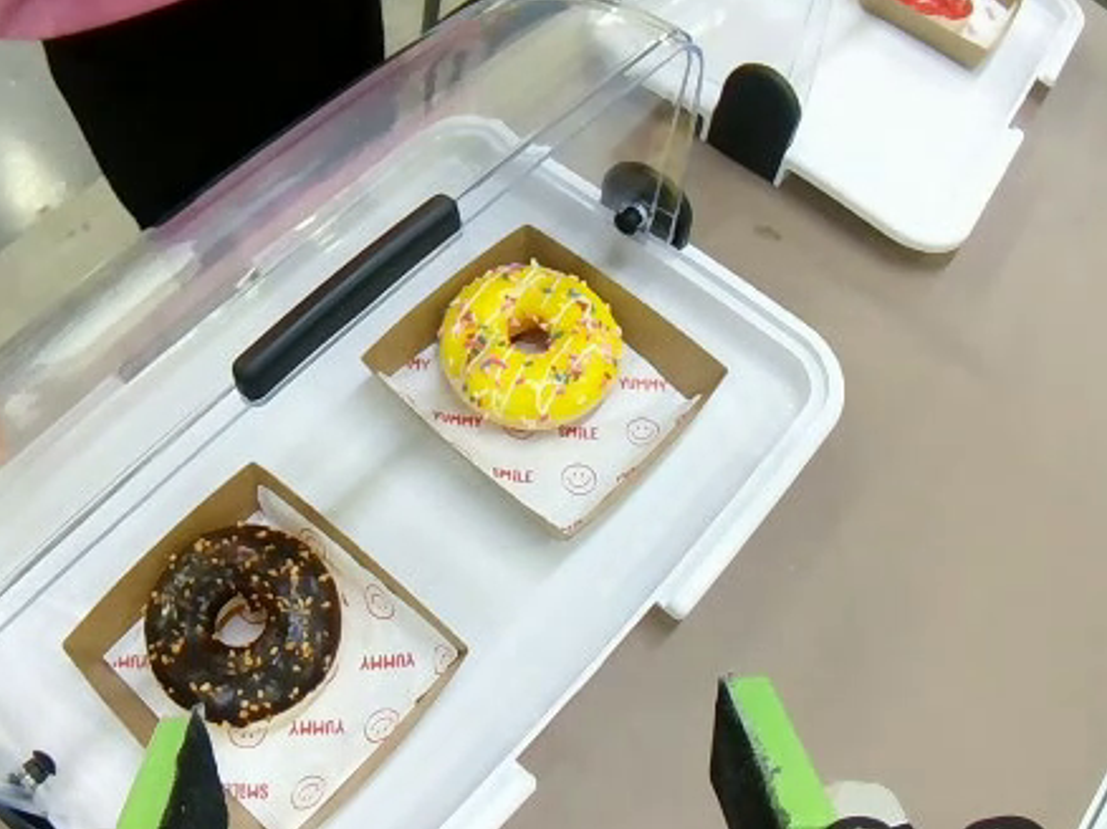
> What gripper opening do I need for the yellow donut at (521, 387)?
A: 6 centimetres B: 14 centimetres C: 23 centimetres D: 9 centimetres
D
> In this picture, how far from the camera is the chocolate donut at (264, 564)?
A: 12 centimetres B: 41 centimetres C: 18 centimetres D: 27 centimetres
B
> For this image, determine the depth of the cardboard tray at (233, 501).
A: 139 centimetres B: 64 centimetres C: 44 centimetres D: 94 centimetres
C
